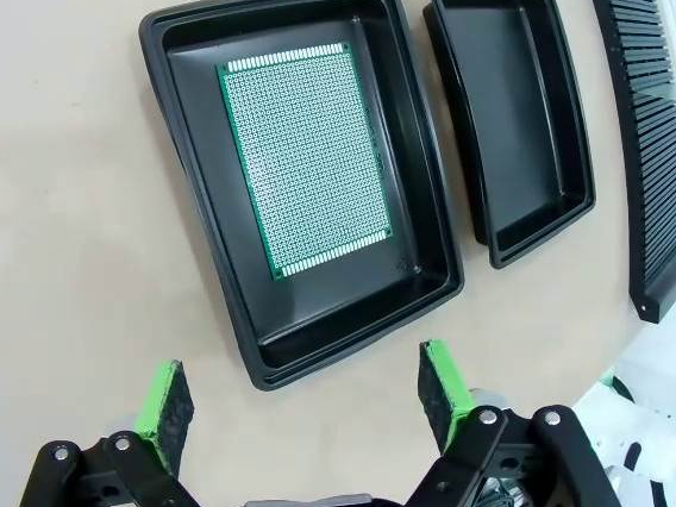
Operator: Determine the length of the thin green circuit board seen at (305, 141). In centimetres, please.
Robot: I'd say 12 cm.
